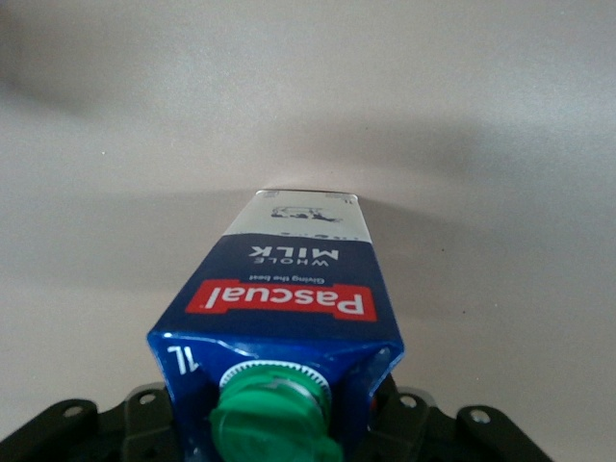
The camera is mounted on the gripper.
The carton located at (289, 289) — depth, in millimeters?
129
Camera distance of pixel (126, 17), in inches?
9.5
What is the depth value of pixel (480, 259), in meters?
0.290
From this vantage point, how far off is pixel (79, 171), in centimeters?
27.4
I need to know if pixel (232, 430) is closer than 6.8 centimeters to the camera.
no
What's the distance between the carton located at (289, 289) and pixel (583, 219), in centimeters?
26.3
